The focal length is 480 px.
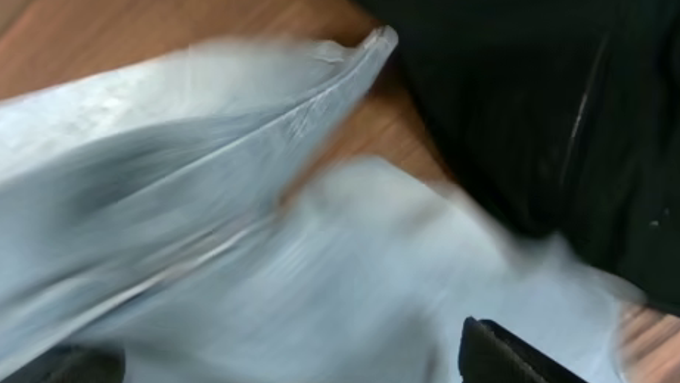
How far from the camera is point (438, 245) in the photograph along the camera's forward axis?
0.352 m

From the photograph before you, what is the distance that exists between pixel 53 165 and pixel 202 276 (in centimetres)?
15.7

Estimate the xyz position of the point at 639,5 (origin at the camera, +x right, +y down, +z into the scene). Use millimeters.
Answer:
(191, -120, 314)

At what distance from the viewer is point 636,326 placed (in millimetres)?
323

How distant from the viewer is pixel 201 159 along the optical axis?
0.378 m

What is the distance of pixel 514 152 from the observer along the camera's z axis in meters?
0.320

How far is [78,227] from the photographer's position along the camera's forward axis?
15.01 inches

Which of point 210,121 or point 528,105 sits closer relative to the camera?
point 528,105

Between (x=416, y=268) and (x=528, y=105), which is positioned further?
(x=416, y=268)

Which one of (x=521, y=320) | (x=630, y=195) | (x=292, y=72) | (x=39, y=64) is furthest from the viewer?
(x=39, y=64)

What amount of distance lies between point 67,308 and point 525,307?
0.353m

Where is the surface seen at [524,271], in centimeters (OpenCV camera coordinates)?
(12.3, 5.3, 33.5)

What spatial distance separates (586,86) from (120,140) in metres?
0.345

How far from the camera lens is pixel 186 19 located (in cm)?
43.3

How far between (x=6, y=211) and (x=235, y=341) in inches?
8.63

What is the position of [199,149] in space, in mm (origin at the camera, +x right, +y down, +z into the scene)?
(-114, -34, 378)

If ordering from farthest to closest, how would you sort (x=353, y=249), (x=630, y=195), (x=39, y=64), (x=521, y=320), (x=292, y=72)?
(x=39, y=64) → (x=292, y=72) → (x=353, y=249) → (x=521, y=320) → (x=630, y=195)

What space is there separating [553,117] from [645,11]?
0.295 ft

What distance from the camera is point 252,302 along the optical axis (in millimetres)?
371

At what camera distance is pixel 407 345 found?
1.146ft

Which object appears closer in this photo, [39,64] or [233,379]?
[233,379]

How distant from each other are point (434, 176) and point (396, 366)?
14.0 centimetres

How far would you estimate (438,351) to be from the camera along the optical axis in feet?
1.128
